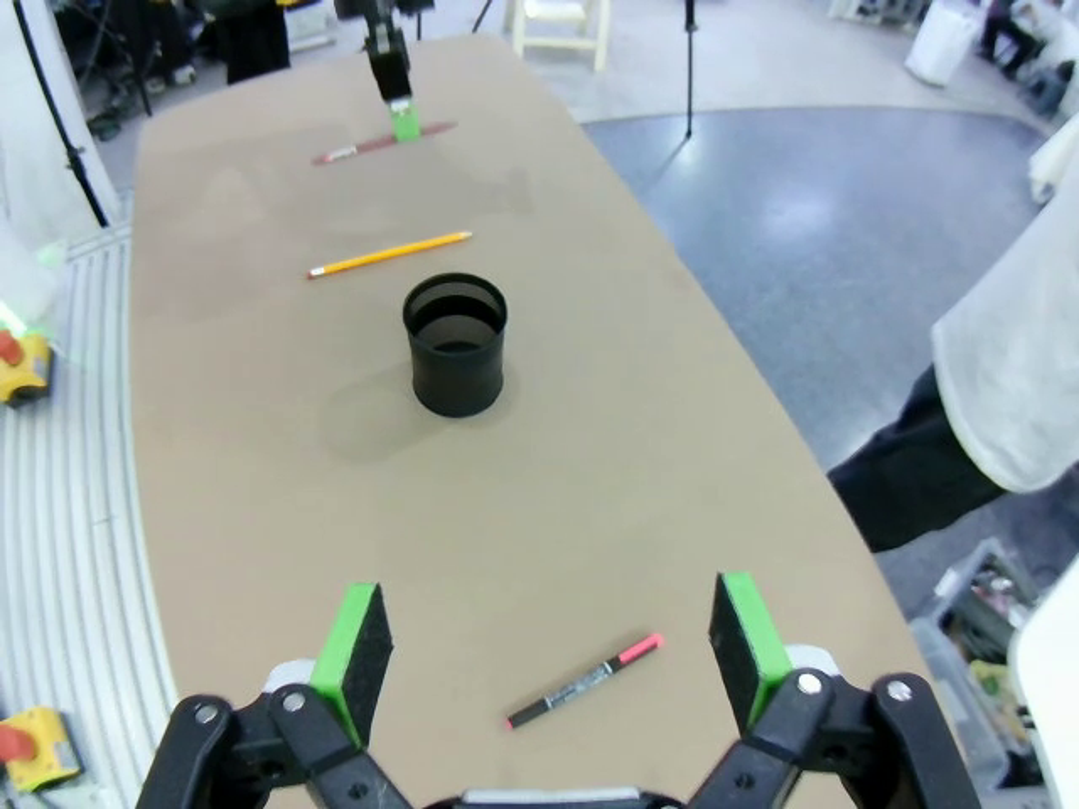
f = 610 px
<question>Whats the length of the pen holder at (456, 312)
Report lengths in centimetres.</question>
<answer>Probably 12.3 cm.</answer>
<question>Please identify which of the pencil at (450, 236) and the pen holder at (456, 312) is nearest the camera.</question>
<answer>It's the pen holder.</answer>
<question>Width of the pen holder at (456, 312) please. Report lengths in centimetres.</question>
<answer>My estimate is 7.1 cm.</answer>
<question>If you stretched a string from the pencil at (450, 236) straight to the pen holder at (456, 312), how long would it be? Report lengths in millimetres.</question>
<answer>roughly 157 mm</answer>
